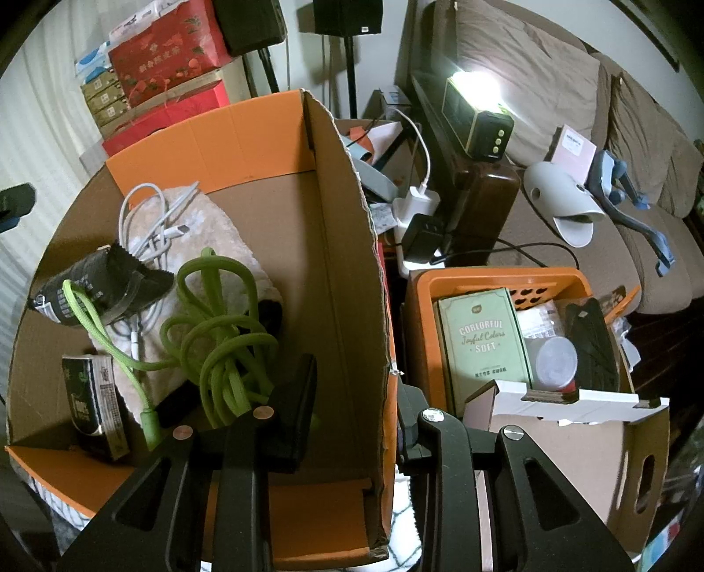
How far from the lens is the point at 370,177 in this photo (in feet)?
1.618

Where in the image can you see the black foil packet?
[95,286]

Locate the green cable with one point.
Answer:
(220, 326)

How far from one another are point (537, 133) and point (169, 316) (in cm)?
82.4

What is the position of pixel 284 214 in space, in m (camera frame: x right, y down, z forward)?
(-0.054, -0.069, 0.230)

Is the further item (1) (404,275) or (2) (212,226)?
(1) (404,275)

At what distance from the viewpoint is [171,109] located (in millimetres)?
378

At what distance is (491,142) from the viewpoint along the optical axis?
0.275m

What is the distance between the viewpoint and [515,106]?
456mm

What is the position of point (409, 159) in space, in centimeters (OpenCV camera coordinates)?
(14.1, -28.9, 53.0)

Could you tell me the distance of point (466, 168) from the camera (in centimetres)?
30.8

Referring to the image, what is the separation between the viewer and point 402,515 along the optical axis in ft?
0.389

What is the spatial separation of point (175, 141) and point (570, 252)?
0.660m

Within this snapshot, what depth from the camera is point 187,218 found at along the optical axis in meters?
0.182

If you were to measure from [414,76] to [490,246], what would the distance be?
0.580 metres

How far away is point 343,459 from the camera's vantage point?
0.131 meters

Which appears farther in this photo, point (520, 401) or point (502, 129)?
point (502, 129)

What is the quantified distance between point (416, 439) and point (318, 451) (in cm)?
8.4
